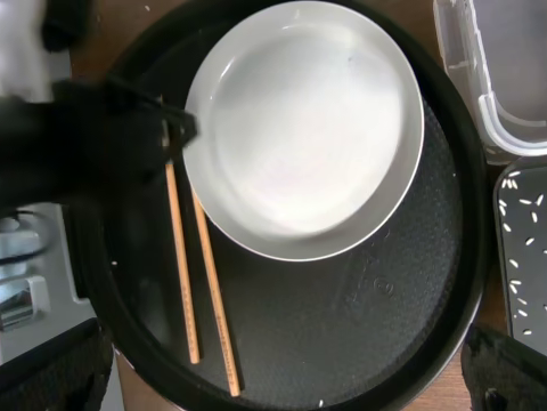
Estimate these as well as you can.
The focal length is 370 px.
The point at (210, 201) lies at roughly 0.30 meters from the camera.
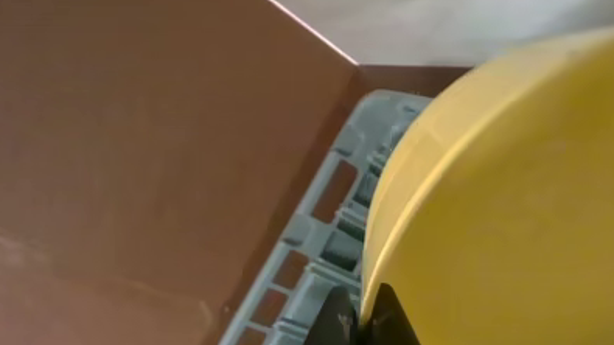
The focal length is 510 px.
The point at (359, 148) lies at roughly 0.49 meters from the camera.
